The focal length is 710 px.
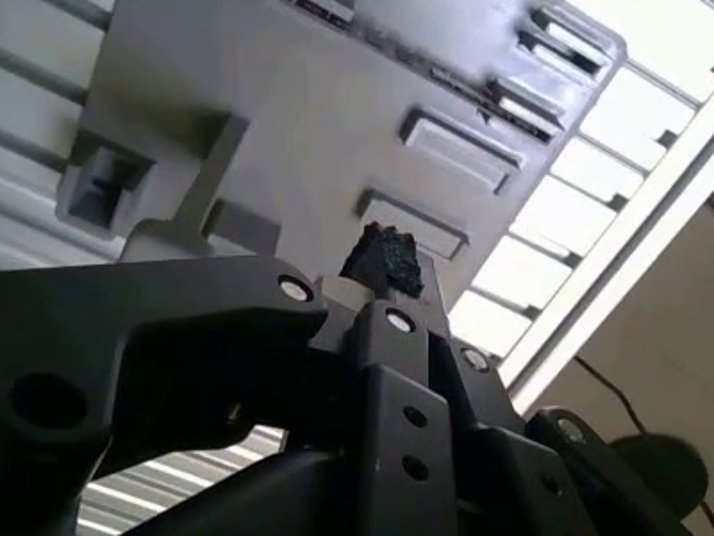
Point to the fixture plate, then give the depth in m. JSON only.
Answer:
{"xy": [249, 72], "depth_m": 0.335}

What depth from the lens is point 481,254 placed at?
37.8 centimetres

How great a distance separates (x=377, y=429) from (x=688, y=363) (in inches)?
59.75

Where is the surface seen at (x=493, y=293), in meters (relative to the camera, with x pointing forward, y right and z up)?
(0.402, 0.078, -0.015)

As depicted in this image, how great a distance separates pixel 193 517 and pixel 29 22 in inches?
12.74

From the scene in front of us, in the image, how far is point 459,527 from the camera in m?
0.083

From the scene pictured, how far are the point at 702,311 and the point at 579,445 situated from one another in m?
1.413

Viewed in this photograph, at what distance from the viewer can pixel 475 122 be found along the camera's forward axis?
1.121 feet

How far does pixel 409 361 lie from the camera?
0.109m

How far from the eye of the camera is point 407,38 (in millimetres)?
325

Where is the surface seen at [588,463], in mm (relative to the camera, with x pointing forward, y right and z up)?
(104, 35, -29)

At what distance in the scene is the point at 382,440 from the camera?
8.4 cm

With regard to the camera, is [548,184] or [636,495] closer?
[636,495]

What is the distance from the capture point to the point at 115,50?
1.091 feet

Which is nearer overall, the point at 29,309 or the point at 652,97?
the point at 29,309

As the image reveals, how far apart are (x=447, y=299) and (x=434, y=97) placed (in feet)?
0.376

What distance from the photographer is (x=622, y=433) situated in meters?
1.521

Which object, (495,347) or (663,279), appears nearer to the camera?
(495,347)
